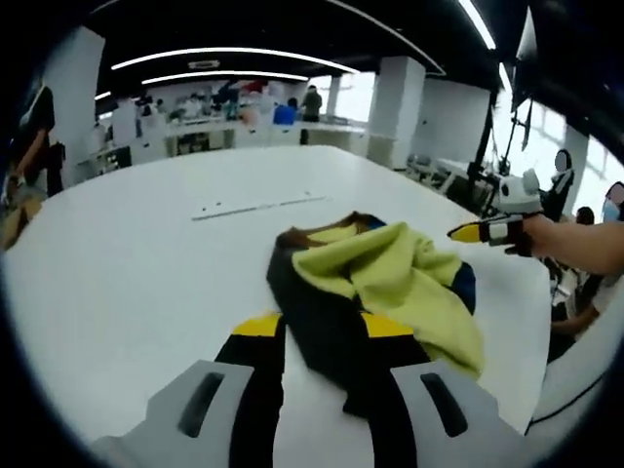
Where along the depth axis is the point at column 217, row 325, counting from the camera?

about 173 mm

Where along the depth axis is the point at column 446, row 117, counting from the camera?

about 3371 mm

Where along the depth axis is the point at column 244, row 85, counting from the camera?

about 4564 mm

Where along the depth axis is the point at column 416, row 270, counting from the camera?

about 221 mm

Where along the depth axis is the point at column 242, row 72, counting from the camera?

about 4126 mm

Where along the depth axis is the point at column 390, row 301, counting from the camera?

about 196 mm

